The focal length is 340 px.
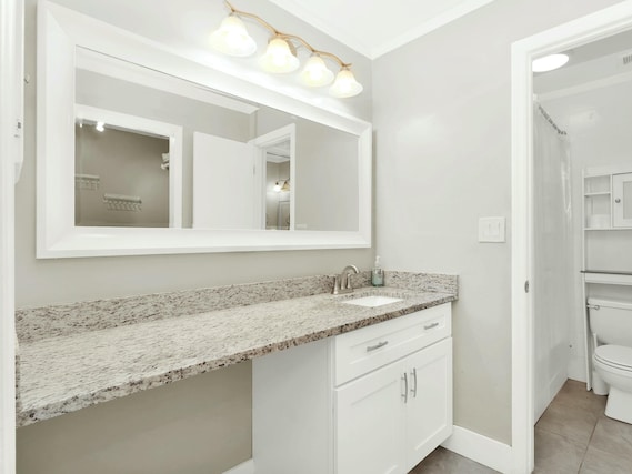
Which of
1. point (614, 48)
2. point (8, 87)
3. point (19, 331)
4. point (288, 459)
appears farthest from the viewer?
point (614, 48)

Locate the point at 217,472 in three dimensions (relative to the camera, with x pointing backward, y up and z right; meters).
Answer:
(-1.46, -1.01, -0.42)

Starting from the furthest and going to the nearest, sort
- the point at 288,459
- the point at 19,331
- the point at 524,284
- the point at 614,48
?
the point at 614,48 > the point at 524,284 > the point at 288,459 > the point at 19,331

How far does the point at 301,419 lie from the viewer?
129cm

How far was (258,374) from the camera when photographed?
151 centimetres

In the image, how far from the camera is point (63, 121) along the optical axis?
1139mm

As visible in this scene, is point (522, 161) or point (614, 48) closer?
point (522, 161)

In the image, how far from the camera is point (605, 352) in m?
2.26

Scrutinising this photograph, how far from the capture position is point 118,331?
45.3 inches

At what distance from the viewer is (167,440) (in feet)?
4.35

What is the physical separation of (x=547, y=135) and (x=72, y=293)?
2.79m

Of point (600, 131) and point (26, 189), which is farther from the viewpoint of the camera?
point (600, 131)

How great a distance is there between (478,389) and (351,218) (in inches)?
45.8

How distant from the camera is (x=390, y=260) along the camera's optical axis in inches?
85.5

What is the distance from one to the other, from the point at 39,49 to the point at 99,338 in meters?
0.94

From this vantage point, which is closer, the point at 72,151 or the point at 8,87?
the point at 8,87

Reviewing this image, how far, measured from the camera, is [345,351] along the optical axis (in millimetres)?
1236

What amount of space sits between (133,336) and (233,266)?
0.54m

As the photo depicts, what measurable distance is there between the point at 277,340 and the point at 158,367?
1.12 ft

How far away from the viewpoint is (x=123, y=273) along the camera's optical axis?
125 centimetres

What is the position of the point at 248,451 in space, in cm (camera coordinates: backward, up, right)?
(-155, -98, -31)

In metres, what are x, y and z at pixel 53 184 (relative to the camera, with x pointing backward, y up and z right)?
(-1.12, 0.17, -0.85)

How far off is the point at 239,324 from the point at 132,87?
0.97 m
